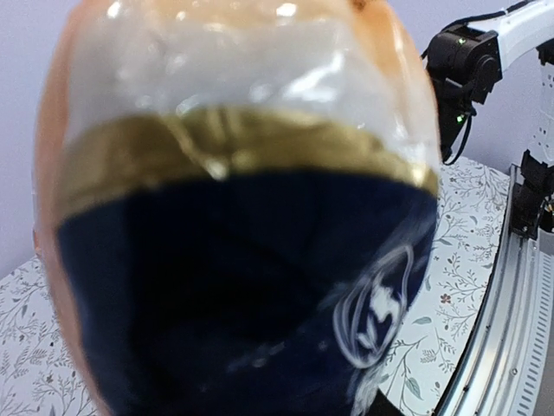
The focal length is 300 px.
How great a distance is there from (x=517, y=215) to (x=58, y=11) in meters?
0.996

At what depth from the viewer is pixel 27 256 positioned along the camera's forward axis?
48.8cm

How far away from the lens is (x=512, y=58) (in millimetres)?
238

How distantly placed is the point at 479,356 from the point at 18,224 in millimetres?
846

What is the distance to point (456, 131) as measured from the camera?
292 mm

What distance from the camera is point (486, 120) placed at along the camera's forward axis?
641 millimetres

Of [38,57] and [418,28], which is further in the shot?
[418,28]

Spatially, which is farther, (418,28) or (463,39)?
(418,28)

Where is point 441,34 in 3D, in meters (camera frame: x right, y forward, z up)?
(0.196, 0.269, 0.199)

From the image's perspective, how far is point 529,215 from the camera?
45.6cm

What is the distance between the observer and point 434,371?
0.294 meters

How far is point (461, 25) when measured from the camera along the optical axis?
258 mm

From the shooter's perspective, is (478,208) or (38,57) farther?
(478,208)

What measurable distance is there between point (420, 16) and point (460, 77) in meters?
0.554

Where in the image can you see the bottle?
[234,233]

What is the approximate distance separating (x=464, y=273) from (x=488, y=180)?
1.089 feet

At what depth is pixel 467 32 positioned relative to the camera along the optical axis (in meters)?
0.244

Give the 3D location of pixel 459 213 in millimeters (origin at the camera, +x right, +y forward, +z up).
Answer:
(371, 514, -19)
